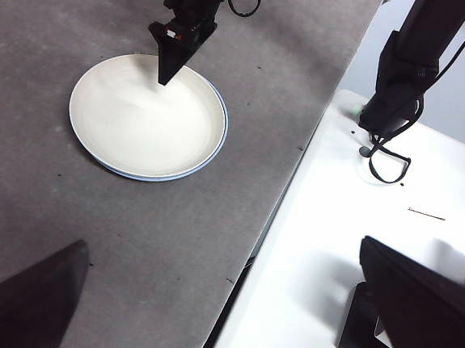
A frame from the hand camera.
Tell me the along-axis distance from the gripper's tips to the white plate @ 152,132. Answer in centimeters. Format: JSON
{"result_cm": 38.5}
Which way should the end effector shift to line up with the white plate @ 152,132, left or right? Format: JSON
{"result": "left"}
